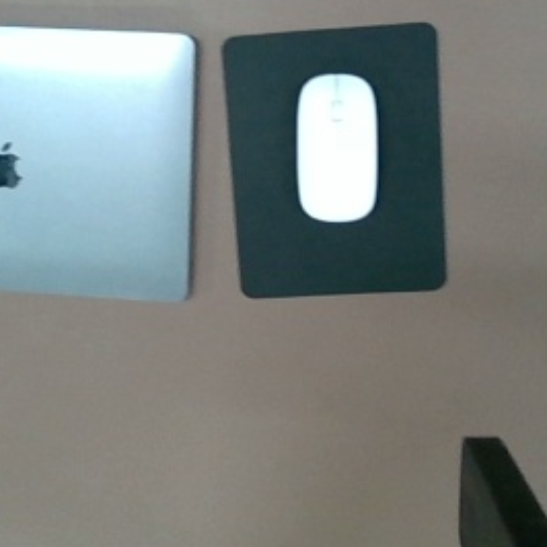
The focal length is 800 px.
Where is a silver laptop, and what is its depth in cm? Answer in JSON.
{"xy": [15, 159], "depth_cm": 62.9}
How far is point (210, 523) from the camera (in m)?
0.677
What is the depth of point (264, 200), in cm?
63.0
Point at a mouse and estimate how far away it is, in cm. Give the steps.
Position in the image: (336, 101)
Opposite edges: (337, 73), (337, 223)
Apparent size = 223 - 73 = 150 px
Actual size: about 11.4 cm
Distance = focal length * actual size / apparent size = 800 * 11.4 / 150 = 60.8 cm
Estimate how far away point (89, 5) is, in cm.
61.6
